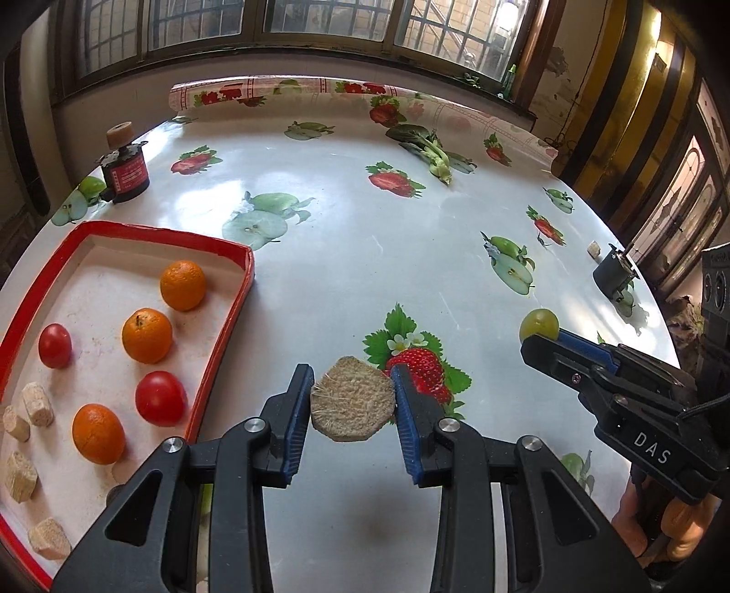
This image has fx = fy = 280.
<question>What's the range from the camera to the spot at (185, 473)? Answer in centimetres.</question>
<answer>I'd say 5.8 cm.</answer>
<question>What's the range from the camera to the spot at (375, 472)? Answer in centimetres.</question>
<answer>I'd say 13.8 cm.</answer>
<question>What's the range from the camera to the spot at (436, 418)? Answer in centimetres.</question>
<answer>I'd say 8.3 cm.</answer>
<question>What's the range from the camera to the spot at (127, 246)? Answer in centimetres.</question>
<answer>I'd say 19.0 cm.</answer>
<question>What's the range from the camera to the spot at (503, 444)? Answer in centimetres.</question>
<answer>I'd say 7.0 cm.</answer>
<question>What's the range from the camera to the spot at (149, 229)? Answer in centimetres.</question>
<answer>I'd say 17.8 cm.</answer>
